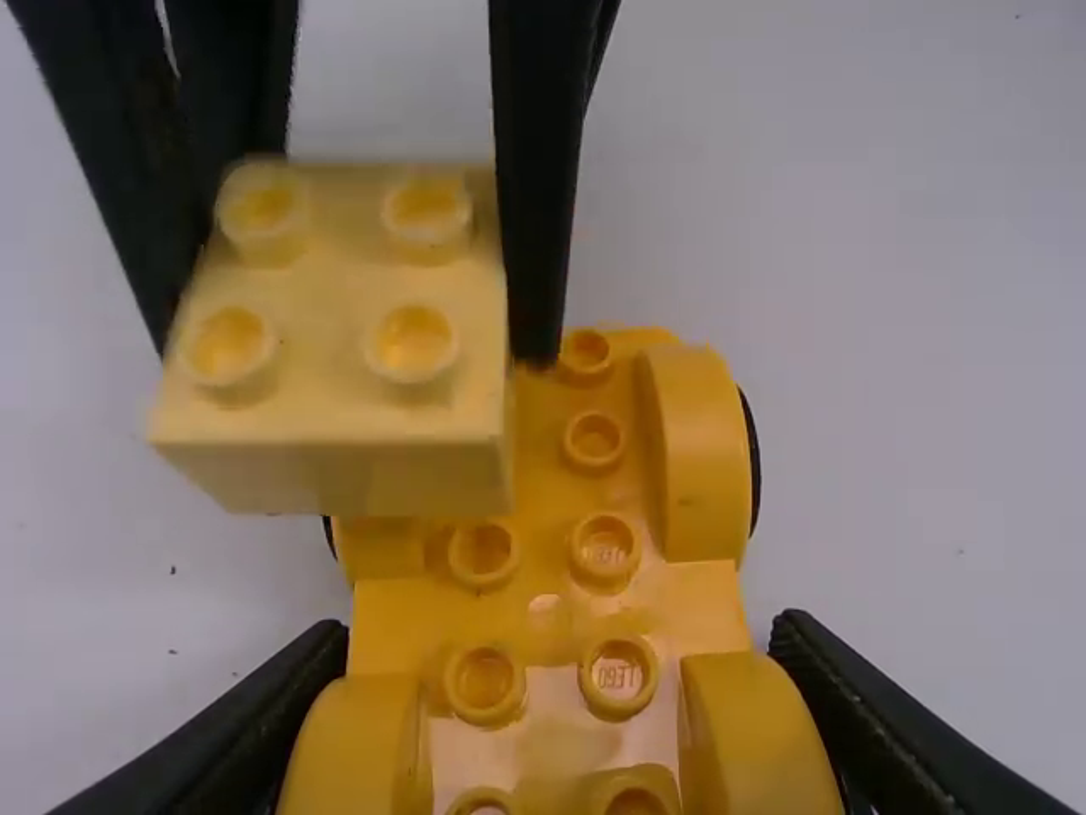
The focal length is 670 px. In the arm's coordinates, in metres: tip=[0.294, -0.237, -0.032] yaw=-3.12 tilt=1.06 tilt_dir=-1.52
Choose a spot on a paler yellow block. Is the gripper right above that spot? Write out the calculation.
Paler yellow block: pixel (336, 365)
Going straight down, the gripper lands at: (561, 654)
Offset right in the picture ~ -0.018 m
Offset up in the picture ~ 0.013 m
Picture right, in the arm's axes = (cos(yaw), sin(yaw)) = (cos(-3.12), sin(-3.12)) = (-1.000, -0.022)
Picture up, in the arm's axes = (-sin(yaw), cos(yaw)) = (0.022, -1.000)
Move = offset right * picture right + offset up * picture up = -0.018 * (-1.000, -0.022) + 0.013 * (0.022, -1.000) = (0.018, -0.013) m
Target = tip + move = (0.294, -0.237) + (0.018, -0.013) = (0.312, -0.250) m
Length of the move = sqrt(0.018**2 + (-0.013)**2) = 0.022 m
Lined up (within 0.02 m)? 0.022 >= 0.02, so no
